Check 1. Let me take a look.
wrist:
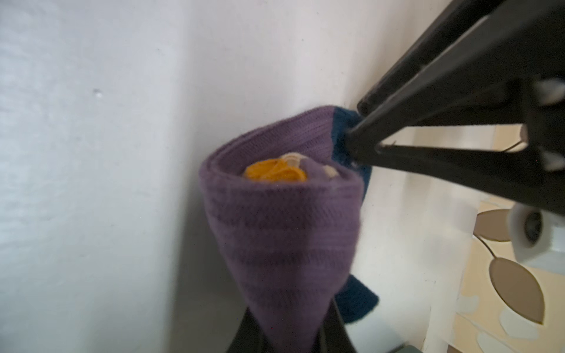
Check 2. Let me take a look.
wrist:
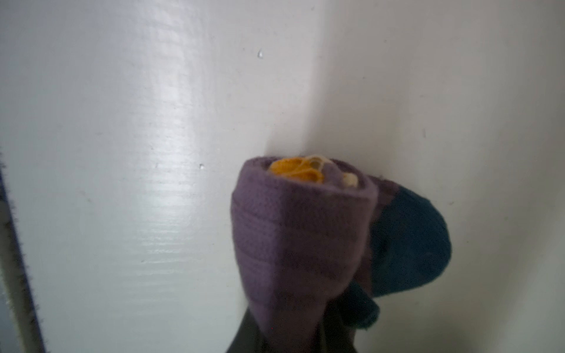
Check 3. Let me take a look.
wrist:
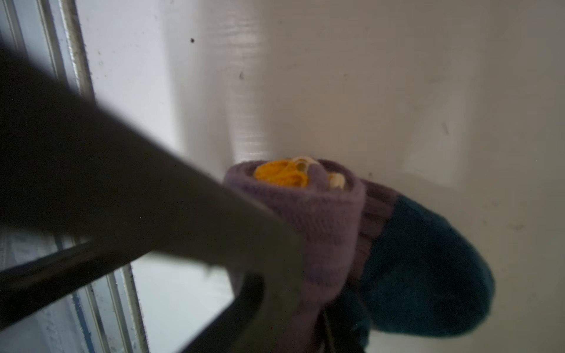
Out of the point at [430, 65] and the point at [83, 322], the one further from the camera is the point at [83, 322].
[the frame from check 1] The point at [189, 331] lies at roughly 88 millimetres from the camera.
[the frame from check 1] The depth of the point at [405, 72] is 93 millimetres.
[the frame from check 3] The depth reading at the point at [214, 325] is 64 millimetres.
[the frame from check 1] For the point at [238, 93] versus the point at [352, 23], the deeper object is the point at [352, 23].
